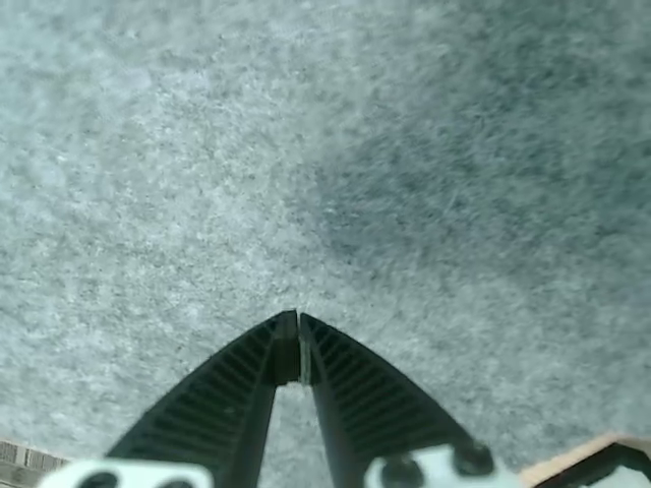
When pixel column 259, row 357 and pixel column 566, row 190 are compared by distance to the camera, the closer is pixel column 259, row 357.
Pixel column 532, row 96 sits thirteen centimetres from the camera.
The camera sees pixel column 645, row 119 at a depth of thirteen centimetres.
distance from pixel column 532, row 96 to pixel column 566, row 190 is roughly three centimetres
The actual distance between pixel column 645, row 119 and pixel column 28, row 183 is close to nineteen centimetres.
The segment joining pixel column 518, row 203 and pixel column 259, row 357 has a length of nine centimetres.
The range from the camera to pixel column 28, row 183 is fifteen centimetres.
The distance from the camera to pixel column 518, row 203 is fourteen centimetres.
